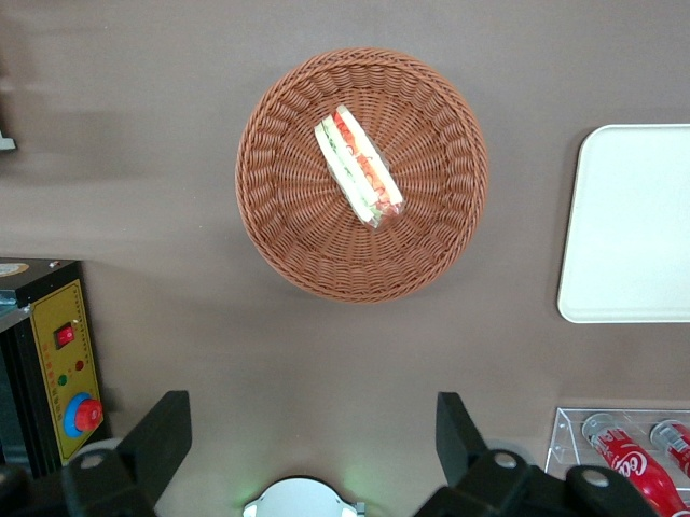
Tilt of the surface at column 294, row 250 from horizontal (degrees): 57 deg
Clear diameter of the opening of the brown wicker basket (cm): 27.5 centimetres
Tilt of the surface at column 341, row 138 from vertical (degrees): 45 deg
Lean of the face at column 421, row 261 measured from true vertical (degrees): 34 deg
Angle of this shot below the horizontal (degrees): 73 deg
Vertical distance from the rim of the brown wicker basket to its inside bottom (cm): 4.7 centimetres
